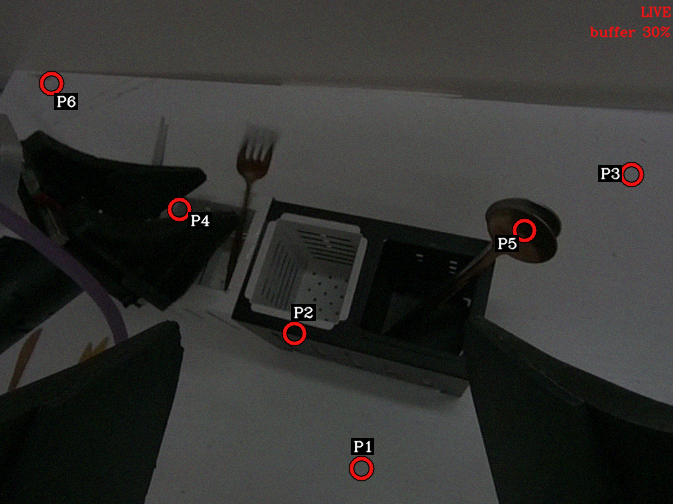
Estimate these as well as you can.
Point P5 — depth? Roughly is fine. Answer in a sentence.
It's roughly 31 centimeters from the lens.
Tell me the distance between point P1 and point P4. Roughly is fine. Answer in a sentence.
The distance is about 29 centimeters.
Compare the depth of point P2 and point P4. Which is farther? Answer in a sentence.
The farther one is point P4.
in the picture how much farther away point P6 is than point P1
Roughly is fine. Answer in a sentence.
Point P6 sits 27 centimeters further back.
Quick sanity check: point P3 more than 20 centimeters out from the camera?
Yes.
